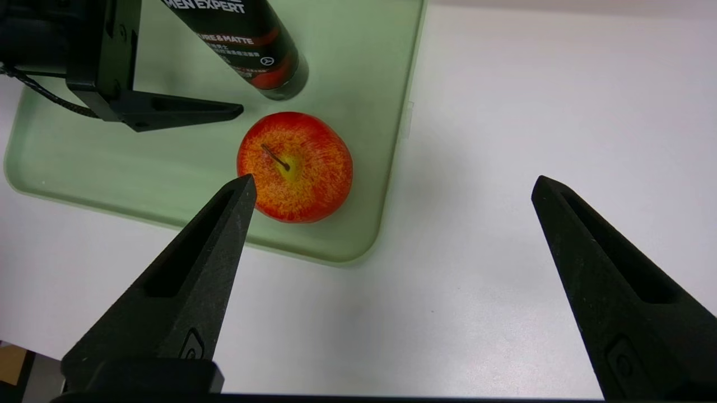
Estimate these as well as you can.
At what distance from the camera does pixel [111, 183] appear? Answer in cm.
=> 33.9 cm.
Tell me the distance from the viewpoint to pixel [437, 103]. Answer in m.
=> 0.290 m.
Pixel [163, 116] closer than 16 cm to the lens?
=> No.
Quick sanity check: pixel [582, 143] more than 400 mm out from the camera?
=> No.
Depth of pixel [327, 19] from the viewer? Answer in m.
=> 0.314 m.
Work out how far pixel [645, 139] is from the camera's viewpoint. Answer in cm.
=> 25.8 cm.
